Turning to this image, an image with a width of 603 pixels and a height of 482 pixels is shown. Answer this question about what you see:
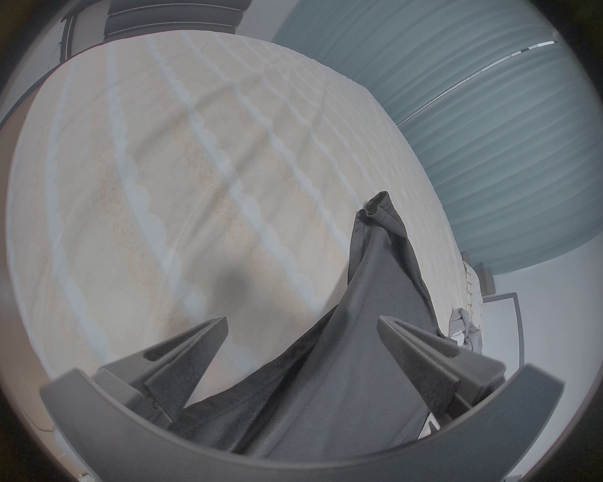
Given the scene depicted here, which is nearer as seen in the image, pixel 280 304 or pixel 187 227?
pixel 187 227

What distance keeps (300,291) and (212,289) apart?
72mm

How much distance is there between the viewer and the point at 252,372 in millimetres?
97

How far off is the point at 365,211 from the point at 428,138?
4.497 feet

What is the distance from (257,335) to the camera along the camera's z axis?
10.9 centimetres

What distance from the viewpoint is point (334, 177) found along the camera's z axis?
0.697 ft

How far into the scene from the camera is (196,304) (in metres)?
0.094

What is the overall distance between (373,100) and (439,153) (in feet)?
2.308

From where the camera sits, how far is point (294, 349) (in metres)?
0.115

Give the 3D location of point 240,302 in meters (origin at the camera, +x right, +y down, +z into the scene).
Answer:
(-0.044, 0.045, 0.110)

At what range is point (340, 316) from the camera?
139 mm

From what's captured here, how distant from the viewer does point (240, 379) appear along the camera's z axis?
9.1 centimetres

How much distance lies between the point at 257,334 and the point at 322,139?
0.263m

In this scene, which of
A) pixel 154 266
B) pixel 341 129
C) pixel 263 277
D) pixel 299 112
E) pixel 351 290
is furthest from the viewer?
pixel 341 129

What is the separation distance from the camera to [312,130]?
0.219 metres

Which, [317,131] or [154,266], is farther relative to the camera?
[317,131]

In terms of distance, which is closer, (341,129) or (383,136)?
(341,129)

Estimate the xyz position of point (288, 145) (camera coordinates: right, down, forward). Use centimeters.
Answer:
(-1.6, -11.7, 18.1)

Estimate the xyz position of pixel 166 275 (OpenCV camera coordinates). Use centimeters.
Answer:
(-8.9, 2.3, 8.8)

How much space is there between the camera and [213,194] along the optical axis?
0.119 meters

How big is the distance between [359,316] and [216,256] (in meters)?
0.149

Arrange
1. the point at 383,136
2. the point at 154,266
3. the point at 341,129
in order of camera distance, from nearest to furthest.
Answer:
the point at 154,266, the point at 341,129, the point at 383,136

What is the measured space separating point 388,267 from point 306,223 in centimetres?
13.9
